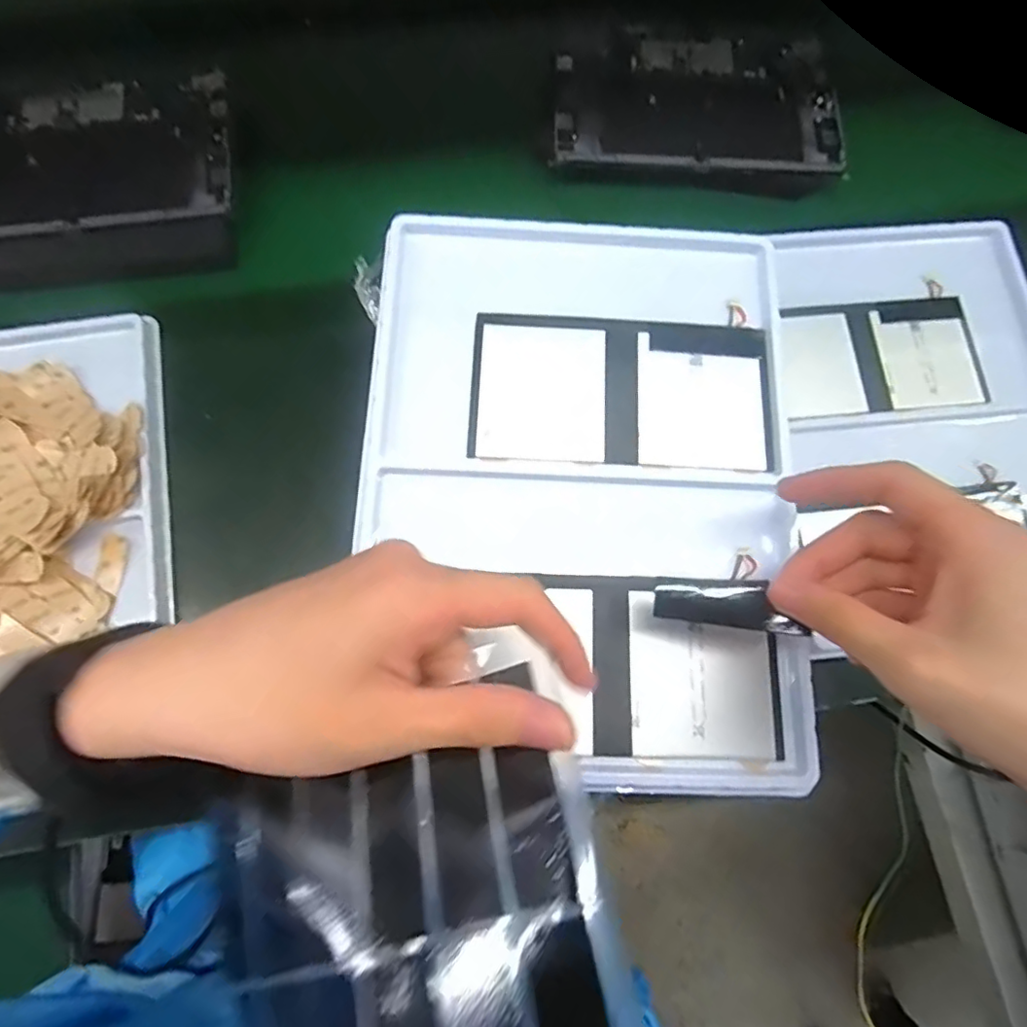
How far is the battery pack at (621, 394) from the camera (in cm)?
33.3
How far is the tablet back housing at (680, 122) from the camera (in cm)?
51.9
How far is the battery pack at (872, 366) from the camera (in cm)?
44.2
